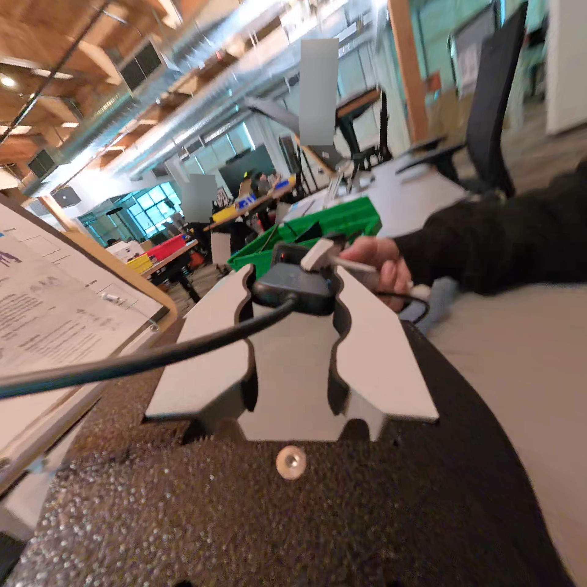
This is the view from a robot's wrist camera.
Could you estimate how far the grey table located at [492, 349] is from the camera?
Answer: Approximately 0.227 m
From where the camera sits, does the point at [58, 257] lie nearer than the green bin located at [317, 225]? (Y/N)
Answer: Y
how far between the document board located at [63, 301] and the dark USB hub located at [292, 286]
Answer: Approximately 0.380 m
